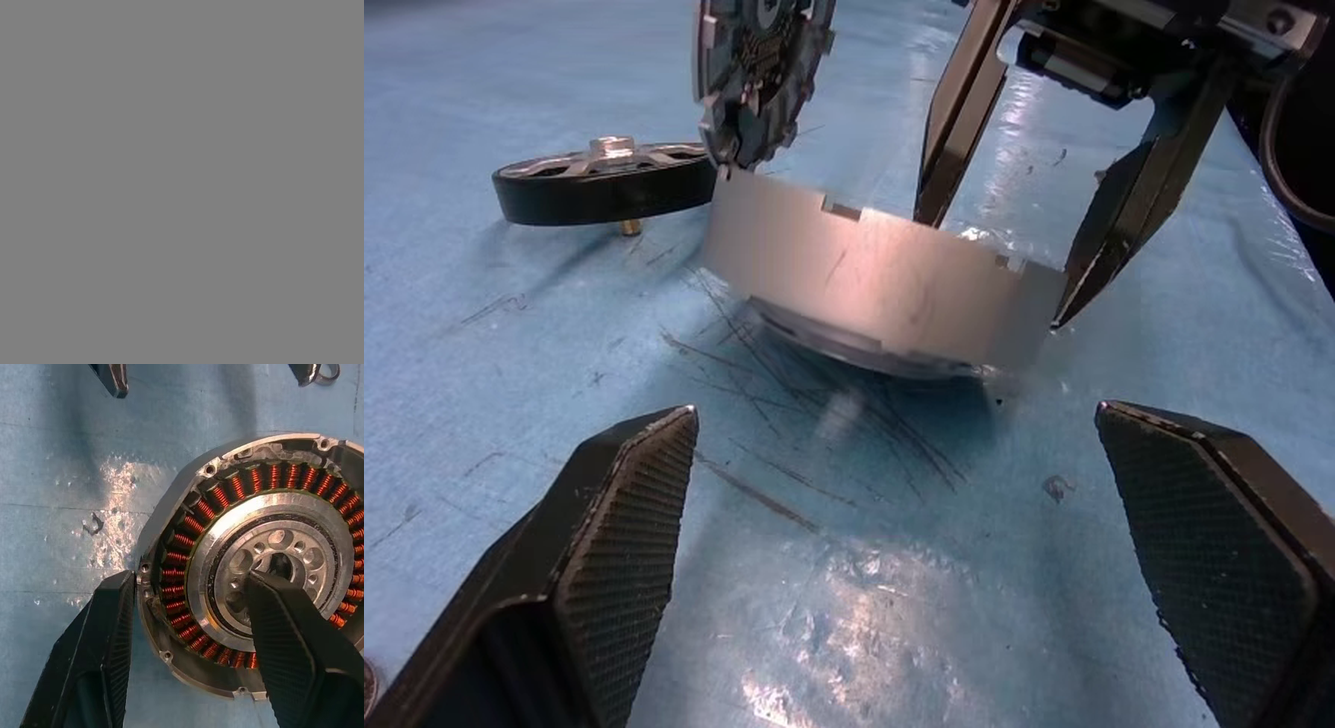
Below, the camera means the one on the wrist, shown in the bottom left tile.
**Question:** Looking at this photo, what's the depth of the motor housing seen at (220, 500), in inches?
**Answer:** 3.7in

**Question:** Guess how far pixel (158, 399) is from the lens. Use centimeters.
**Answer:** 15.0cm

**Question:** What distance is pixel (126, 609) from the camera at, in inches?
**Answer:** 3.2in

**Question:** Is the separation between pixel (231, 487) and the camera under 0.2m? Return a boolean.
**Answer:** true

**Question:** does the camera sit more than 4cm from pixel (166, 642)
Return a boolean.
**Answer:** true

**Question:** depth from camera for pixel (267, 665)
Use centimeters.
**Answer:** 8.4cm

